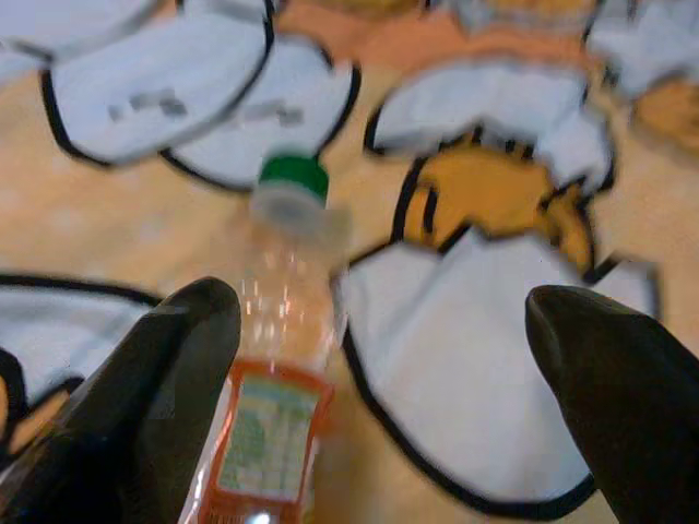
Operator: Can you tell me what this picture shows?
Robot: A clear plastic bottle with a green cap and a red-bordered label lies on a cartoon-print fabric, between two dark gripper fingers.
Operator: In this picture, how far from the camera is the small plastic bottle seen at [277, 371]? I need it in inches. Use a full sentence.
Robot: The small plastic bottle seen at [277, 371] sits 5.7in from the camera.
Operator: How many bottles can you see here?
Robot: There is one bottle.
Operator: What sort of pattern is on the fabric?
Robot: Cartoon characters and eggshells with thick black outlines
